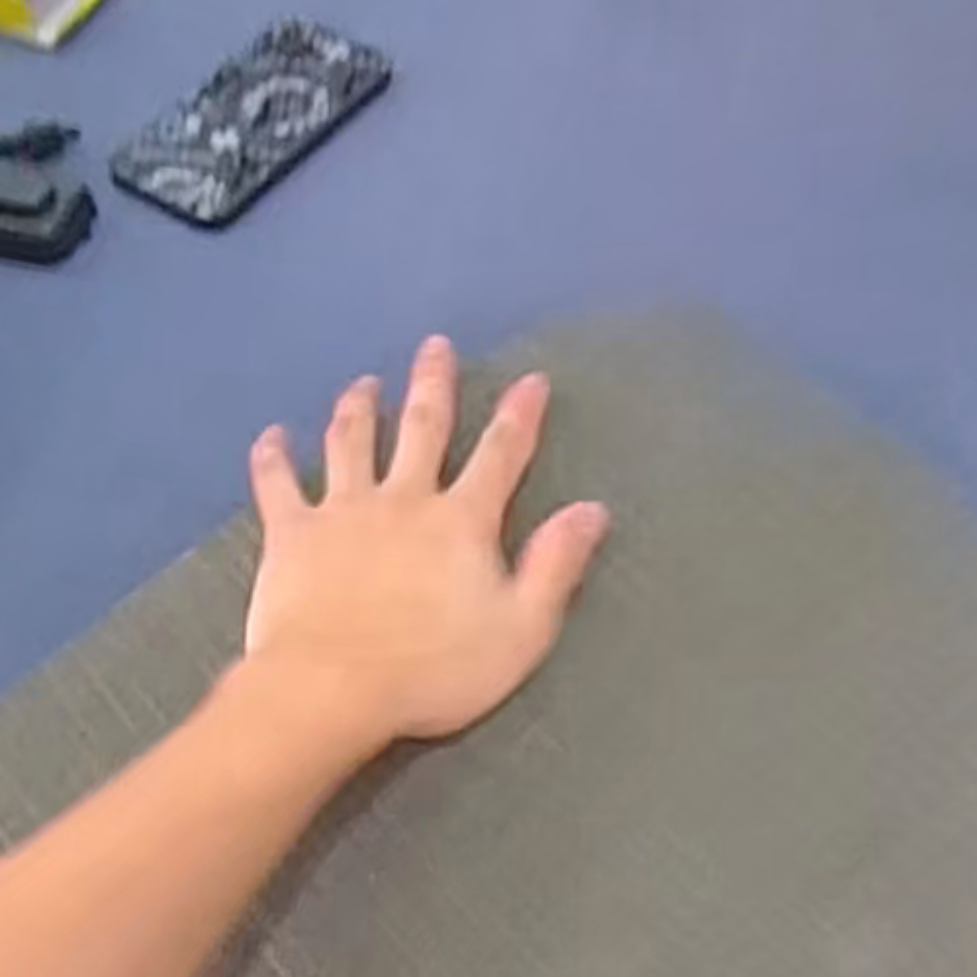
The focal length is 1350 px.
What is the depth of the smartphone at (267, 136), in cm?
73.8
